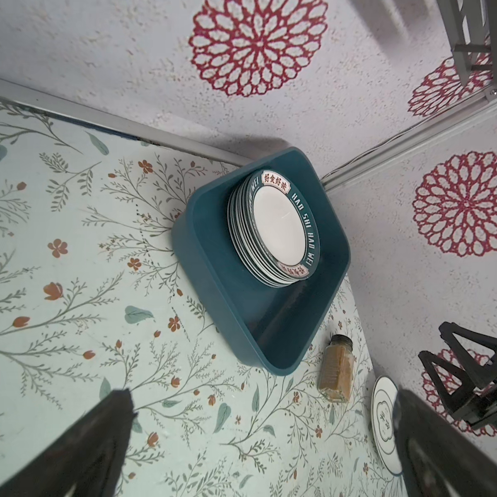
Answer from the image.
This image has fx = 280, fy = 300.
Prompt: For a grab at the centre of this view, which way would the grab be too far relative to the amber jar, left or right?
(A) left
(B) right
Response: A

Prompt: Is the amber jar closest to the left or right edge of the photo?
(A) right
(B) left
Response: A

